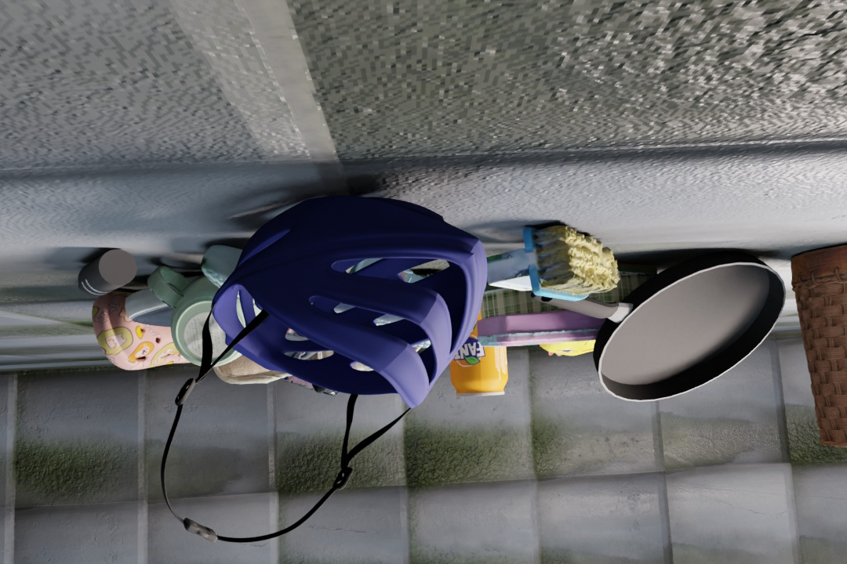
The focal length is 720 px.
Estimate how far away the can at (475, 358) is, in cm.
100.1
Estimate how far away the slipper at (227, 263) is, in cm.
62.5
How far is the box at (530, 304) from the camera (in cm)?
87.6
